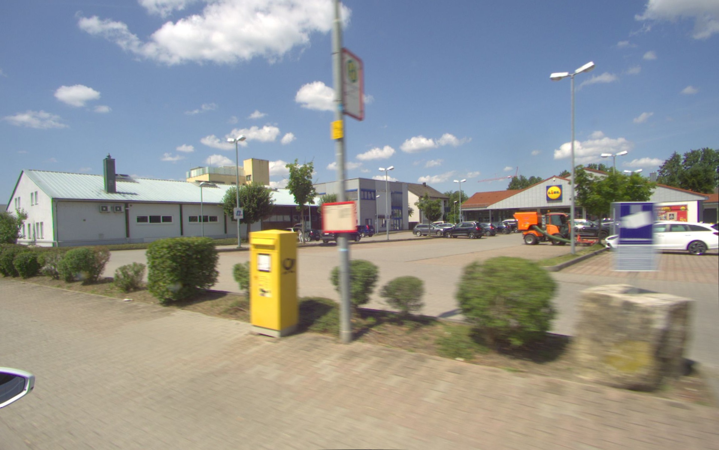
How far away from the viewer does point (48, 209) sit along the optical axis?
31.5 meters

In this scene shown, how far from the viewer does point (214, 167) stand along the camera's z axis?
225 ft

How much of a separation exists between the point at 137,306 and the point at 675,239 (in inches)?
844

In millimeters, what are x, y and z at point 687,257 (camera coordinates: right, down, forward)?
(14210, 1085, 15945)

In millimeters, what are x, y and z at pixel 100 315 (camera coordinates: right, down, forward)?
(-4618, 1425, 6554)

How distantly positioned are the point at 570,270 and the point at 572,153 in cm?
585

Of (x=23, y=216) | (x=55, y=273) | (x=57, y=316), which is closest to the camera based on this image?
(x=57, y=316)

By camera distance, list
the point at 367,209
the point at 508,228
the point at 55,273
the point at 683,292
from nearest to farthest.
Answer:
the point at 683,292, the point at 55,273, the point at 508,228, the point at 367,209

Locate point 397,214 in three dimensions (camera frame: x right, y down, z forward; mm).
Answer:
(7303, -3227, 71729)

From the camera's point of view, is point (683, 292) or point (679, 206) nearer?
point (683, 292)

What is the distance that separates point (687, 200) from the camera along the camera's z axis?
1772 inches

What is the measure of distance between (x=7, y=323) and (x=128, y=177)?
42451 mm

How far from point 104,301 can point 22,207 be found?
143 feet

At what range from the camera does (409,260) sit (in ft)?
51.2

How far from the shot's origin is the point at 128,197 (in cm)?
3487

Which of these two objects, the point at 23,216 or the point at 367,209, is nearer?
the point at 23,216

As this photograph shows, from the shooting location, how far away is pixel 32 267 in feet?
36.5

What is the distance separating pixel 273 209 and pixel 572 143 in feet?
108

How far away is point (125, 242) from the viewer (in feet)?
112

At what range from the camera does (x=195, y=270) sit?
22.6ft

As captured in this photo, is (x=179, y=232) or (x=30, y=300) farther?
(x=179, y=232)

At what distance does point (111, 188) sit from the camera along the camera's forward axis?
3515 cm

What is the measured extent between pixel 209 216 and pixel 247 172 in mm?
34560
